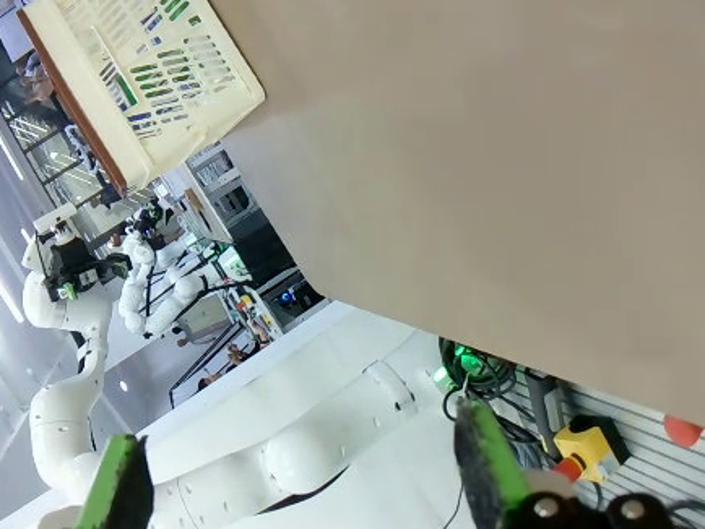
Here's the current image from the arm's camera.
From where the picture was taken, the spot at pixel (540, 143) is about 0.3 metres away.
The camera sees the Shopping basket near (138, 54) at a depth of 0.6 metres.
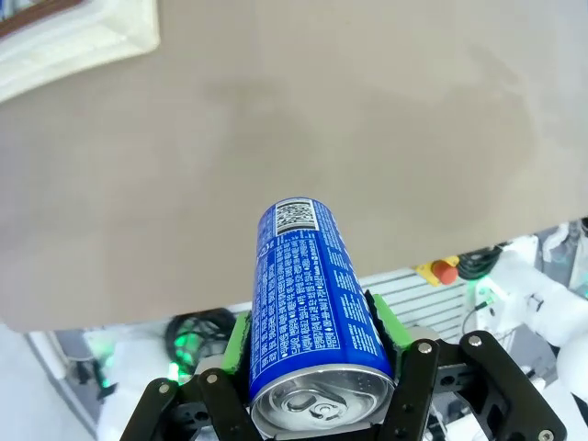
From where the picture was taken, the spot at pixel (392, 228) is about 0.5 metres away.
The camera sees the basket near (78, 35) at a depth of 0.3 metres.
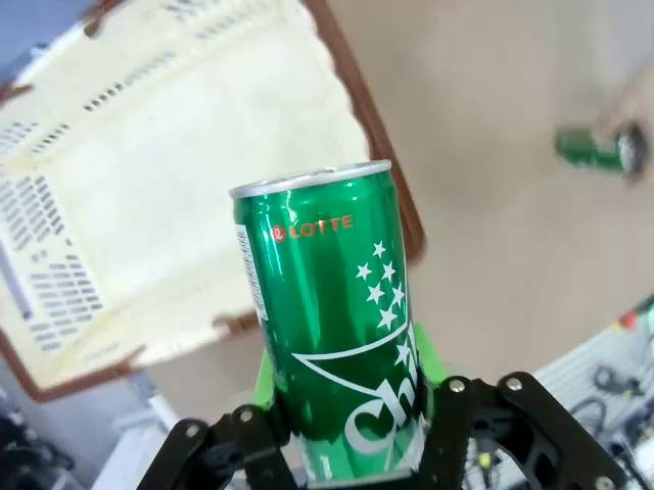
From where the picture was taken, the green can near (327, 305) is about 0.1 metres away.
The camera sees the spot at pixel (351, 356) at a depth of 0.1 metres.
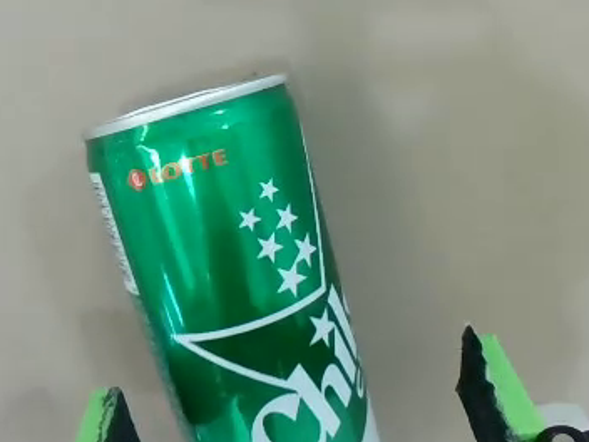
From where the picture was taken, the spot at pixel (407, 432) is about 0.2 metres away.
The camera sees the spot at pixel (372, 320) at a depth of 0.2 metres.
